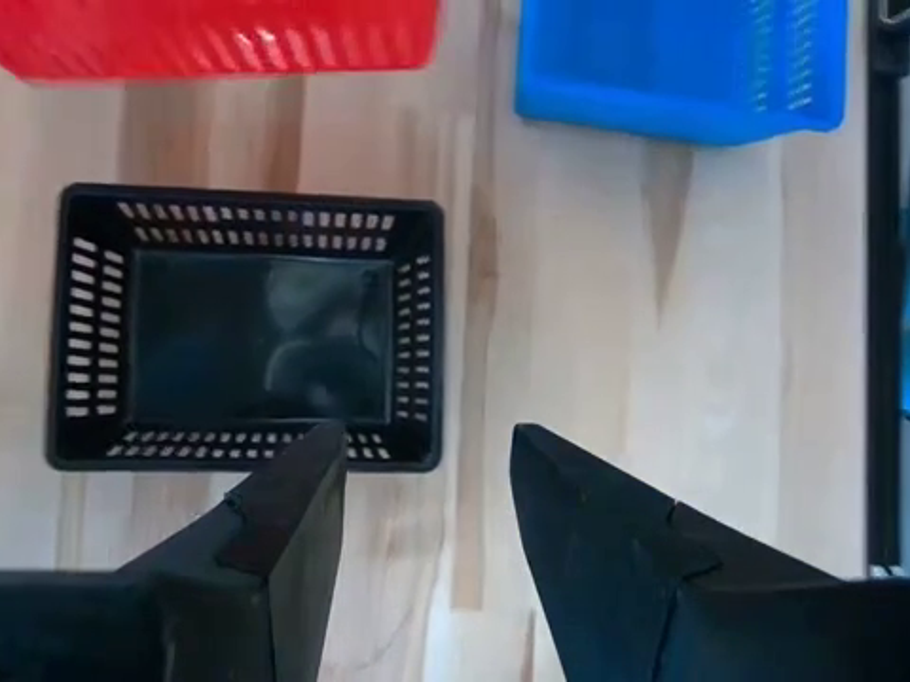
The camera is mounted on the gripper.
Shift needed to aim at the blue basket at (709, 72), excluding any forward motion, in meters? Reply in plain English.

Just 0.172 metres right and 0.083 metres up.

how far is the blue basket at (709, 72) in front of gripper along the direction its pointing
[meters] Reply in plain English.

Something like 0.277 metres.

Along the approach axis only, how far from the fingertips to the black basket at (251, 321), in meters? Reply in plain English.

Close to 0.192 metres.

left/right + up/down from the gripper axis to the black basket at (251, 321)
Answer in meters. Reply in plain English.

Shift 0.076 metres left and 0.036 metres down.

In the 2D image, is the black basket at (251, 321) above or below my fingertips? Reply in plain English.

The black basket at (251, 321) appears above the fingertips in the 2D image.

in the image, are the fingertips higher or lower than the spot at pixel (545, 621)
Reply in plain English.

The fingertips are higher in the image.

